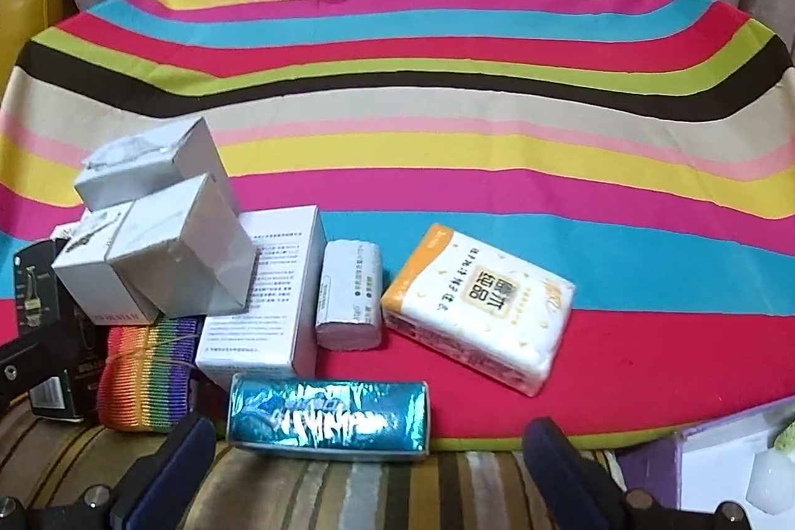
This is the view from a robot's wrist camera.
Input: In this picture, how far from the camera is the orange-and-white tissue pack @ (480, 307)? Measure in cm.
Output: 14.6 centimetres.
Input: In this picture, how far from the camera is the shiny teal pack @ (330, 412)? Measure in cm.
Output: 12.1 centimetres.
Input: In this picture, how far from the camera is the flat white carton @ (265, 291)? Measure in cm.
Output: 15.1 centimetres.
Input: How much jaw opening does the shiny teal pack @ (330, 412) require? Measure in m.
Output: 0.026 metres.
